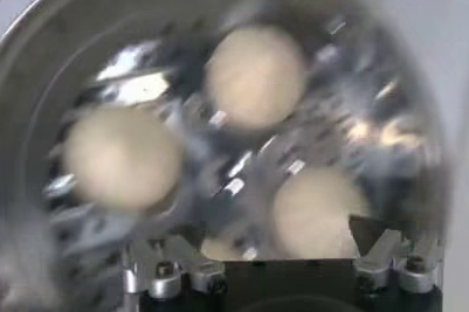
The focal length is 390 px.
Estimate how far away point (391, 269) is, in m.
0.15
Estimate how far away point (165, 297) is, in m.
0.14
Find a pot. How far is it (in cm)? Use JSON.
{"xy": [9, 97], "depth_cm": 22.7}
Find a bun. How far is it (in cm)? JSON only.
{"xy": [317, 212], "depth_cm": 27.2}
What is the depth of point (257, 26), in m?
0.33
